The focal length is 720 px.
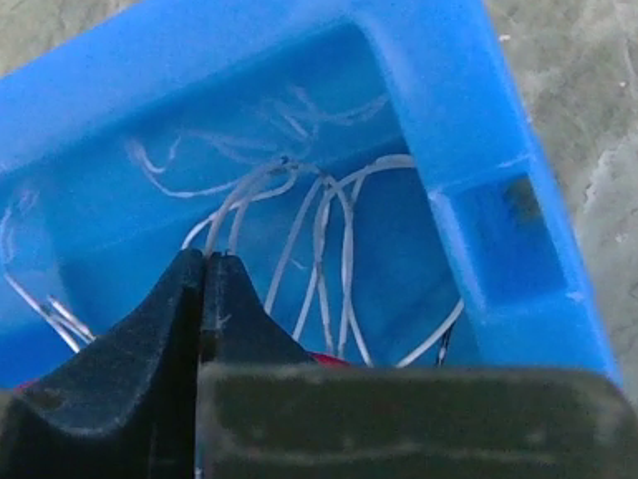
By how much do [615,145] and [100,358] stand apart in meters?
0.127

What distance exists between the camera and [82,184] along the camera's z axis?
184mm

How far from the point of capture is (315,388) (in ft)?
0.114

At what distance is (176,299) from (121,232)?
0.286 ft

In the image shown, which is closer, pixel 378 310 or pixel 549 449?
pixel 549 449

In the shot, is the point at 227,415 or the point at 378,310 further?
the point at 378,310

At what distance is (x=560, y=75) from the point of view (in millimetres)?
169

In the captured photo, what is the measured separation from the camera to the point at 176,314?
0.106m

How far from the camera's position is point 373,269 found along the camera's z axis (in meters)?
0.177

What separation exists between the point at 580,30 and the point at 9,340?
0.177m

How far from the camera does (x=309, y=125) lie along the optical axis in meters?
0.170

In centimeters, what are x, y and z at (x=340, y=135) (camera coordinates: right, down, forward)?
(0.5, -2.5, 17.1)

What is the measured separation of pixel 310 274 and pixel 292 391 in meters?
0.148

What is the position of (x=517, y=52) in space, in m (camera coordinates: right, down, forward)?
(0.046, -0.044, 0.171)

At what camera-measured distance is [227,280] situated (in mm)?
123

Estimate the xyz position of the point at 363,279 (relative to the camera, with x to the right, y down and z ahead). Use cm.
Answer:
(1.0, 0.9, 17.8)

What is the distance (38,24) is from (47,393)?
0.547 feet

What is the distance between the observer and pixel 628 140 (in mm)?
166

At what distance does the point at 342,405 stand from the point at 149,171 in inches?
6.17

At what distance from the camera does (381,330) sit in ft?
0.585

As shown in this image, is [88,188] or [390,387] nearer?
[390,387]
